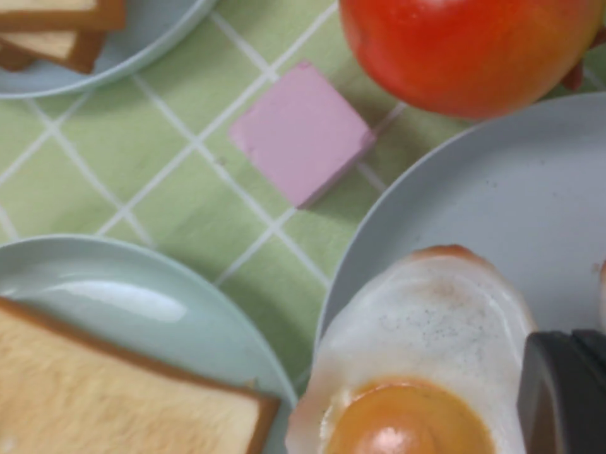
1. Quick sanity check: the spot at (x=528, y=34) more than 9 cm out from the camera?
yep
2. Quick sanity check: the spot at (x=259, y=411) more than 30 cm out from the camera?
nope
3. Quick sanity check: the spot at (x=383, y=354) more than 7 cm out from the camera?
yep
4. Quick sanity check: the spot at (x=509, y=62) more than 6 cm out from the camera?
yep
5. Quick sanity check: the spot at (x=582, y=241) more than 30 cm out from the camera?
nope
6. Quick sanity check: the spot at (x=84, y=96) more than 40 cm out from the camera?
nope
